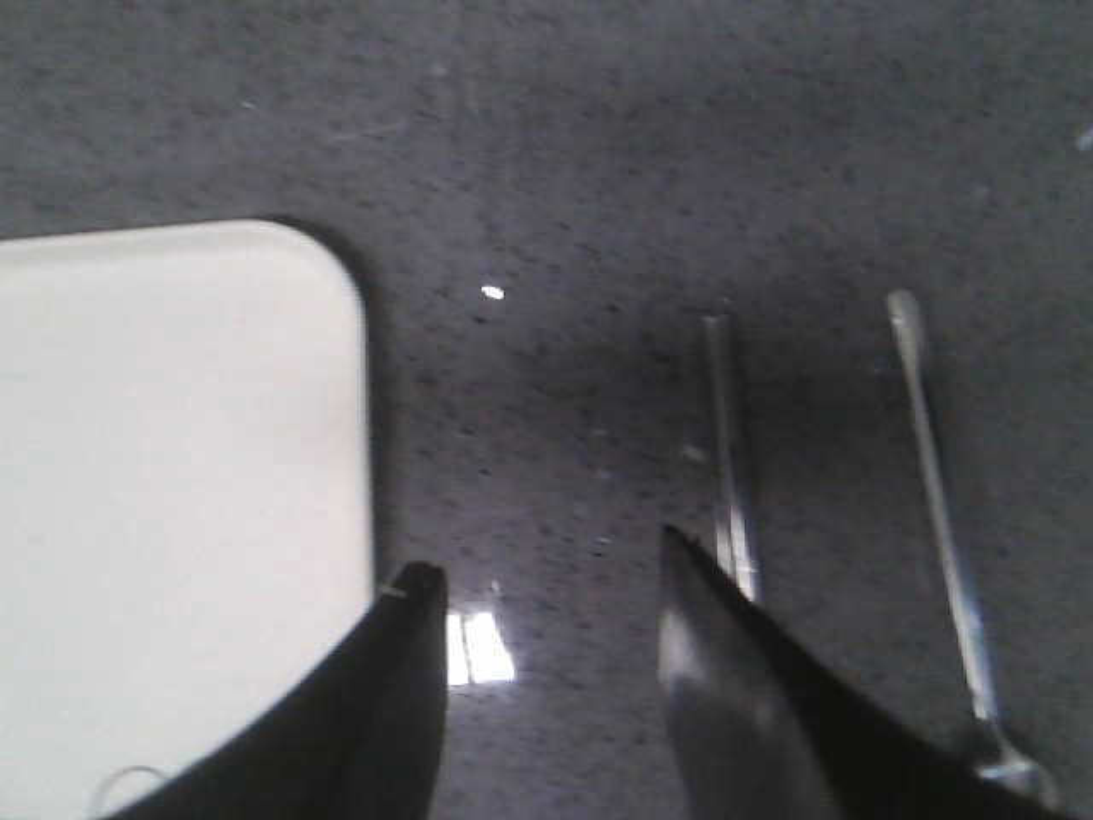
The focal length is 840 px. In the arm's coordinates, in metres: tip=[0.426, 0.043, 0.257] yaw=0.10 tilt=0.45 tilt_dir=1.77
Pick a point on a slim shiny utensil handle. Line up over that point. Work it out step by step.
Slim shiny utensil handle: pixel (905, 315)
Spot straight below the gripper: (580, 534)
Error right in the image ≈ 0.100 m
Error up in the image ≈ 0.064 m
Image right, in the arm's axes = (cos(yaw), sin(yaw)) = (cos(0.10), sin(0.10)) = (0.995, 0.100)
Image up, in the arm's axes = (-sin(yaw), cos(yaw)) = (-0.100, 0.995)
Move = error right × image right + error up × image up = 0.100 × (0.995, 0.100) + 0.064 × (-0.100, 0.995) = (0.093, 0.074) m
Goal = tip + move = (0.426, 0.043) + (0.093, 0.074) = (0.519, 0.117) m
Length of the move = √(0.093² + 0.074²) = 0.119 m
Lined up to begin with (within 0.02 m)? 0.119 ≥ 0.02, so no
